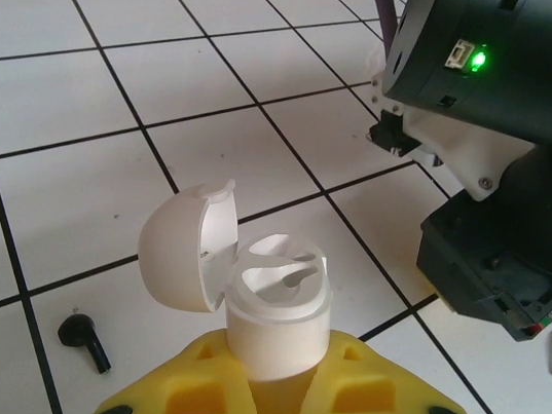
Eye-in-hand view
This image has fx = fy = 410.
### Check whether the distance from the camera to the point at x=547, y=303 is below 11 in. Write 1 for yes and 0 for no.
1

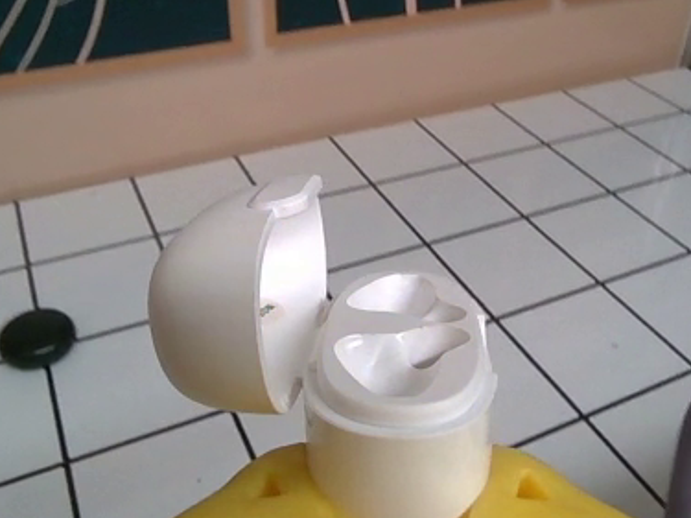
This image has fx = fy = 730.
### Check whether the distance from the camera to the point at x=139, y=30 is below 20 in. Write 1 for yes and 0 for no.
0

